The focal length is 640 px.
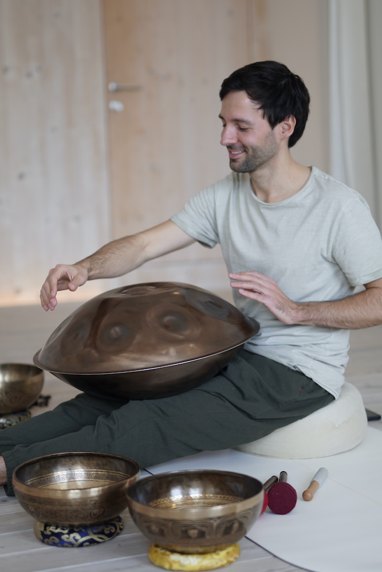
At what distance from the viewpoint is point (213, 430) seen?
1.49 meters

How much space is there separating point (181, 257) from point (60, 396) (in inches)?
98.2

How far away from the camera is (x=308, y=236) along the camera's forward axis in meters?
1.62

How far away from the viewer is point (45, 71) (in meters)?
4.28

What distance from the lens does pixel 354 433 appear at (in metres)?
1.65

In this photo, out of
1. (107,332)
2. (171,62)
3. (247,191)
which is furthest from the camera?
(171,62)

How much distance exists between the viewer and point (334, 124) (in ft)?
12.1

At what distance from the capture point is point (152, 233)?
1922 millimetres

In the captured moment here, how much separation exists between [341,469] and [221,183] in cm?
85

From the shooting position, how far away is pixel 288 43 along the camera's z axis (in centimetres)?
430

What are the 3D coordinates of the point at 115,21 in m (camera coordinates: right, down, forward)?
(-0.51, -1.80, 4.35)

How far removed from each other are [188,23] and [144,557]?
409 cm

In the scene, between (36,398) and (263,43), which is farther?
(263,43)

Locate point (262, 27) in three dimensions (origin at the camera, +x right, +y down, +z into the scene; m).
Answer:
(0.51, -1.86, 4.60)

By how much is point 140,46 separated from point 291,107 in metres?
3.01

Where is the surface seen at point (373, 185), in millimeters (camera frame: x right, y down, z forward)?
(1004, -552, 3518)

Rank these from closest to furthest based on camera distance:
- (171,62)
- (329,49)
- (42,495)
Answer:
(42,495)
(329,49)
(171,62)

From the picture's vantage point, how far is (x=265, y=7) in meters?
4.57

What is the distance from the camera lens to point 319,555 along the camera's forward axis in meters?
1.12

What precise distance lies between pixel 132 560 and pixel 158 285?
73cm

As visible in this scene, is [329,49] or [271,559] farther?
[329,49]

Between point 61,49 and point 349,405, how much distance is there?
11.4ft

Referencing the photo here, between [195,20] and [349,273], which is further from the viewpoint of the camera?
[195,20]
